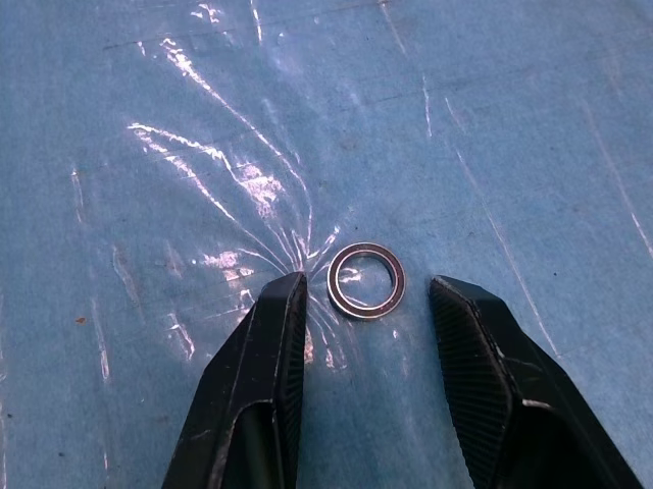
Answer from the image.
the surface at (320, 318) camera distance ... 4.1in
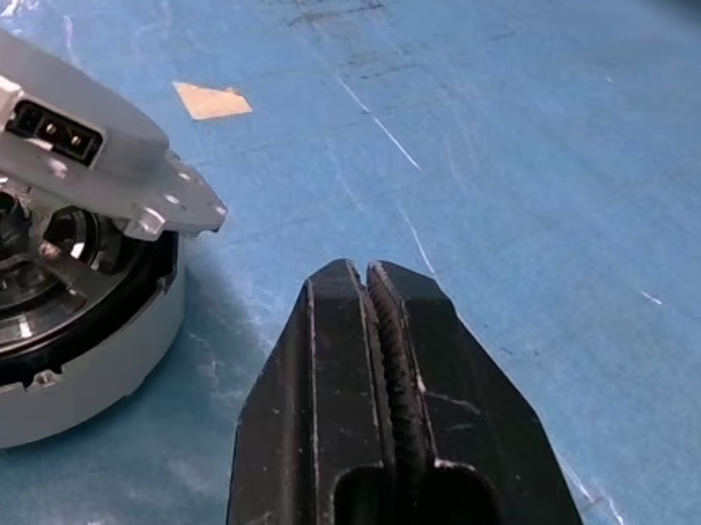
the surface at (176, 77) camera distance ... 10.5in
